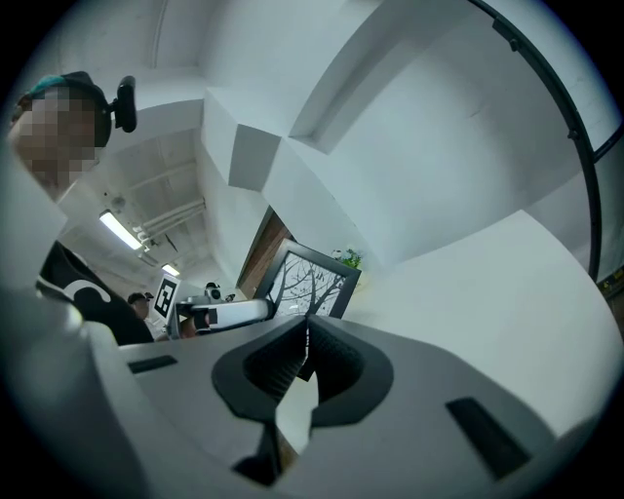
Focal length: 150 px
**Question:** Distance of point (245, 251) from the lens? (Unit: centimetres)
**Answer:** 185 cm from the camera.

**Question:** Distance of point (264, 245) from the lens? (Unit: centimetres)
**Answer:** 165 cm from the camera.

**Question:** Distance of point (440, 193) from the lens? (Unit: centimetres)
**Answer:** 44 cm from the camera.

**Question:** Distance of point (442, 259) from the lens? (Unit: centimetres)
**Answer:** 35 cm from the camera.

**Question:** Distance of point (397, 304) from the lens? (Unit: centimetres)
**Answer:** 34 cm from the camera.

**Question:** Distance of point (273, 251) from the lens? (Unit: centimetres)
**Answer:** 162 cm from the camera.

